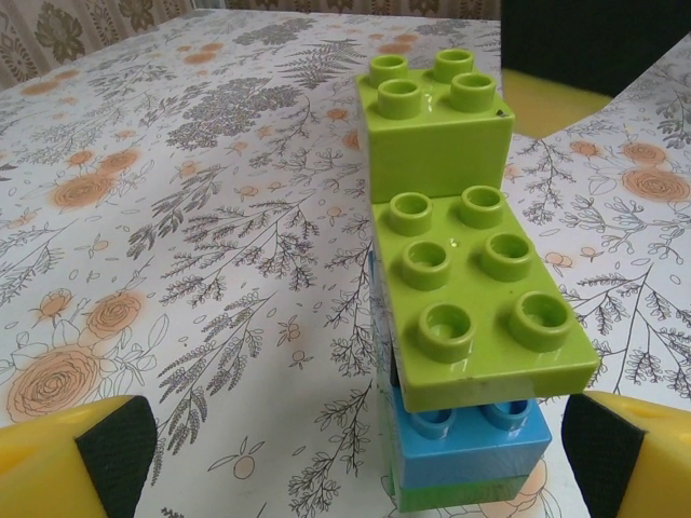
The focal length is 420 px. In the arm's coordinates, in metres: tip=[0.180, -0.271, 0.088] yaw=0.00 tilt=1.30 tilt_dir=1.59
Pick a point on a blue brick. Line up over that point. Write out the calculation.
Blue brick: at (475, 445)
Going straight down, the gripper lands: below the image
Offset right in the image ≈ 0.023 m
Offset up in the image ≈ -0.010 m (as if seen from straight overhead; perspective puts the point's pixel above the landing spot)
Image right, in the arm's axes = (cos(yaw), sin(yaw)) = (cos(0.00), sin(0.00)) = (1.000, 0.000)
Image up, in the arm's axes = (-sin(yaw), cos(yaw)) = (0.000, 1.000)
Move = offset right · image right + offset up · image up = 0.023 · (1.000, 0.000) + (-0.010) · (0.000, 1.000) = (0.023, -0.010) m
Goal = tip + move = (0.180, -0.271) + (0.023, -0.010) = (0.203, -0.281) m
Length of the move = √(0.023² + (-0.010)²) = 0.025 m
Lined up to begin with (within 0.02 m)? 0.025 ≥ 0.02, so no
